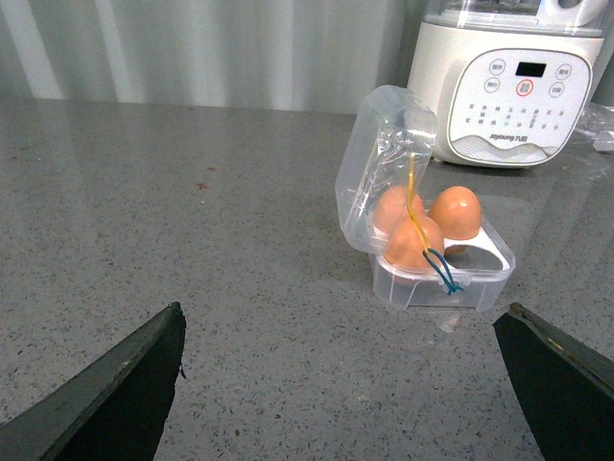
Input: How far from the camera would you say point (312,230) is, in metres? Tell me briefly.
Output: 0.36 m, roughly.
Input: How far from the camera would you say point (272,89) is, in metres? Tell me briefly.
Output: 0.71 m, roughly.
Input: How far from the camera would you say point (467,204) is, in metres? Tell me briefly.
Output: 0.30 m, roughly.
